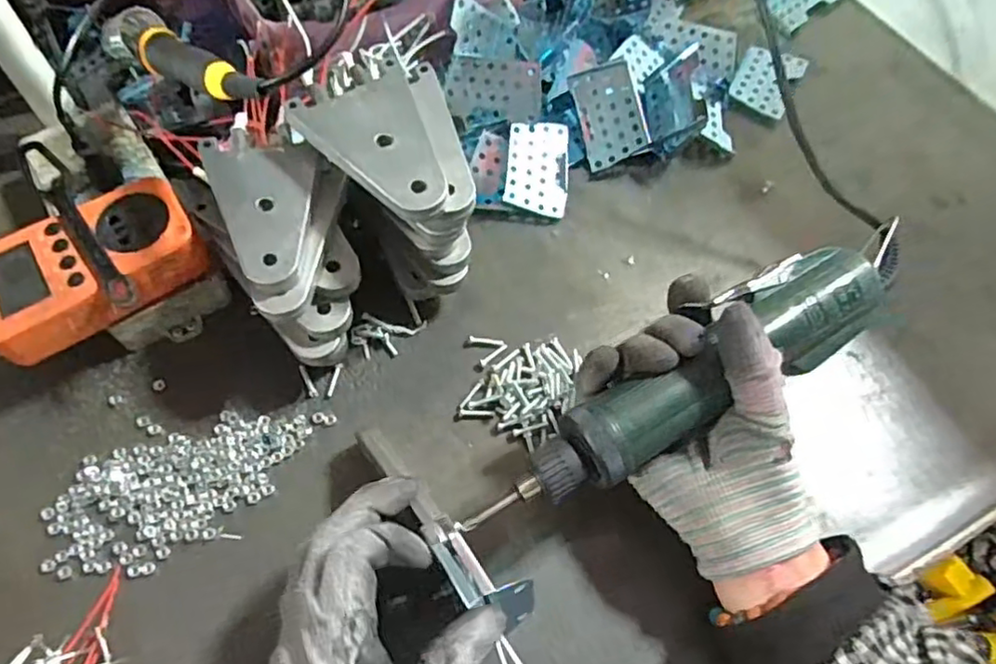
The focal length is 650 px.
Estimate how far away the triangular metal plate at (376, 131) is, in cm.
34.7
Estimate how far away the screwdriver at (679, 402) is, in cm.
33.4
